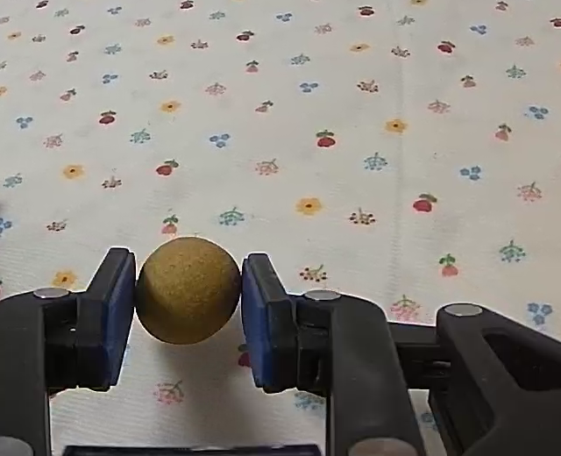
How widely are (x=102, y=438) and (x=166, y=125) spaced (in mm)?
124

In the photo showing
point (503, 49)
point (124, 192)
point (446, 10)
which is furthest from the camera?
point (446, 10)

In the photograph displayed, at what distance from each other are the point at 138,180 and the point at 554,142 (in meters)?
0.146

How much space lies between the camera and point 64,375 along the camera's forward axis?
9.7 centimetres

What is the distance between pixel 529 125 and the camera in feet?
0.721

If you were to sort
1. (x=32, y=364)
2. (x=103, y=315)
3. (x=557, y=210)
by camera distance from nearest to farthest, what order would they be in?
(x=32, y=364) → (x=103, y=315) → (x=557, y=210)

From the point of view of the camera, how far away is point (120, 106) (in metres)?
0.253

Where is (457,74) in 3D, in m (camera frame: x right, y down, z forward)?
(0.069, -0.057, 0.242)

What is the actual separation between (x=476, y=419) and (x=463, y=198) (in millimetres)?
134

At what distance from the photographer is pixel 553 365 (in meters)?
0.083

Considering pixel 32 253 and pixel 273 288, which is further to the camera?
pixel 32 253

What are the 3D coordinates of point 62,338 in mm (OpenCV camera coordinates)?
(-33, 18, 96)

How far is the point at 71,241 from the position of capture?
20.8 cm

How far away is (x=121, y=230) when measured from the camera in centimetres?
20.9

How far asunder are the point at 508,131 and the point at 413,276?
2.76 inches

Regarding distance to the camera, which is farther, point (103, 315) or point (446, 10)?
point (446, 10)

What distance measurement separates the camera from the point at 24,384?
0.071m

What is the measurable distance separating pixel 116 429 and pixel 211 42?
0.581 feet

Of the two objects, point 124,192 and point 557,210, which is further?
point 124,192

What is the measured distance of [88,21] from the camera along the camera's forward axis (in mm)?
304

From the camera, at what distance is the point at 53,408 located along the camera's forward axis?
0.168m

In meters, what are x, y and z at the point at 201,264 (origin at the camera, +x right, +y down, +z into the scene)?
(-0.016, 0.008, 0.133)
